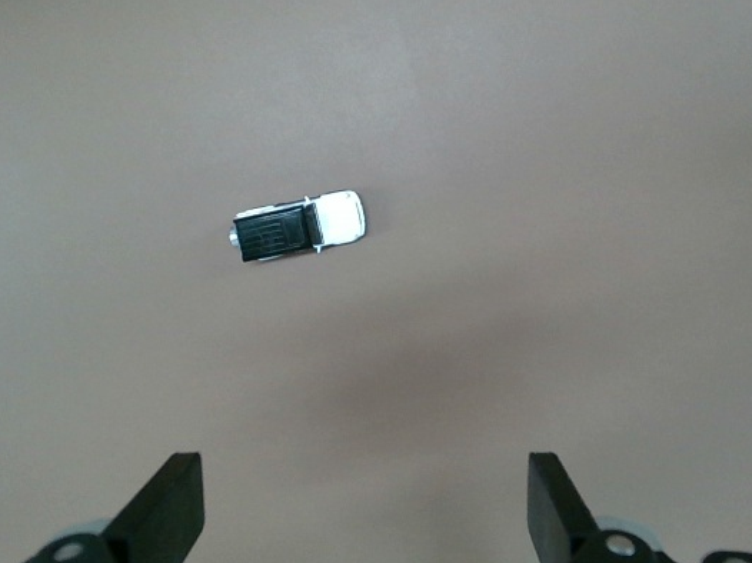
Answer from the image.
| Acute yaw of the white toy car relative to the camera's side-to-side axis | 11 deg |
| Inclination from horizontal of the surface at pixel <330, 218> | 18 deg |
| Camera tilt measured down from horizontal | 78 deg |
